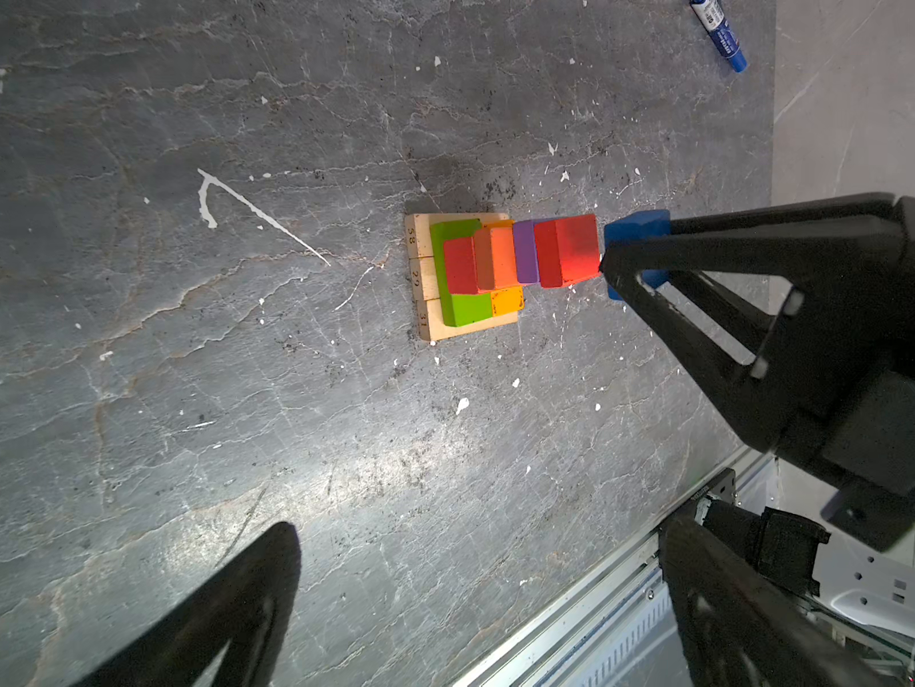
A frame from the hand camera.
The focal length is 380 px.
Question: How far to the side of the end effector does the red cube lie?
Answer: Right: 4.2 cm.

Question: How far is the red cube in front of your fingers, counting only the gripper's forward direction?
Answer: Approximately 11.6 cm.

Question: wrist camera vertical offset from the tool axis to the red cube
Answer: Up: 3.5 cm.

